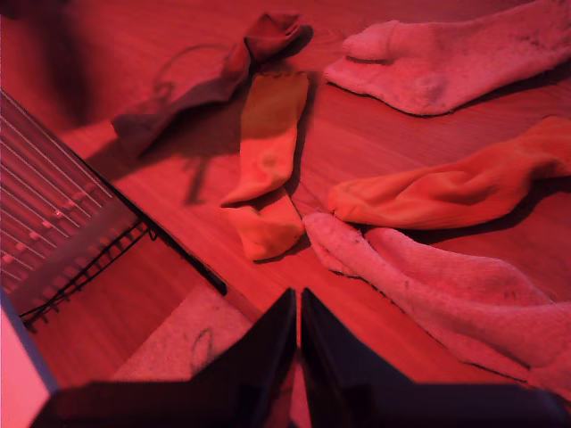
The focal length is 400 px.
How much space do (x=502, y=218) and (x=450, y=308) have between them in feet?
0.366

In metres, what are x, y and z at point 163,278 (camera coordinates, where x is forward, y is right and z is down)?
(1.305, -0.413, 0.202)

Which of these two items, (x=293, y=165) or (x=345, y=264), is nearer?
(x=345, y=264)

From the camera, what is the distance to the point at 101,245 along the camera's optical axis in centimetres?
138.8

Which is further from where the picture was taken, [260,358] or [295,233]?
[295,233]

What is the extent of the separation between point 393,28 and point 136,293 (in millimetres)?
1170

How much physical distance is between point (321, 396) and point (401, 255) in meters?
0.162

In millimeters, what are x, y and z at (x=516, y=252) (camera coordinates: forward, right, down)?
(272, 151, 25)

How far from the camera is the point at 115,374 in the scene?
45.09 inches

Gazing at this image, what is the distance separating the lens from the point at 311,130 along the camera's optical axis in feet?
1.273

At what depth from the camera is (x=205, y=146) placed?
0.416 meters

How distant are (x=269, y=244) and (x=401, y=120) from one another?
0.169m

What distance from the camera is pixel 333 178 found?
349 millimetres

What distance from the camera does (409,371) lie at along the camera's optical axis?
249 millimetres

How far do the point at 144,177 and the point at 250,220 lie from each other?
171 mm

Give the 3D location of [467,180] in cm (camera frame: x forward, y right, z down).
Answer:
(28.2, 12.2, -2.5)

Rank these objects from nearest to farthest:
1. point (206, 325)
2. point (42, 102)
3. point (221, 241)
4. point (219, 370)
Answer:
point (219, 370)
point (221, 241)
point (42, 102)
point (206, 325)

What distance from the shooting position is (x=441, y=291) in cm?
22.0

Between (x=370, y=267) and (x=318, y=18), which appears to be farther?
(x=318, y=18)

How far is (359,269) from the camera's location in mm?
256

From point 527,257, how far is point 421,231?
0.069 meters

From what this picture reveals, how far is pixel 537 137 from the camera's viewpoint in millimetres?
281

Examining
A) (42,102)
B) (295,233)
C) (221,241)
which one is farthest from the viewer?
(42,102)
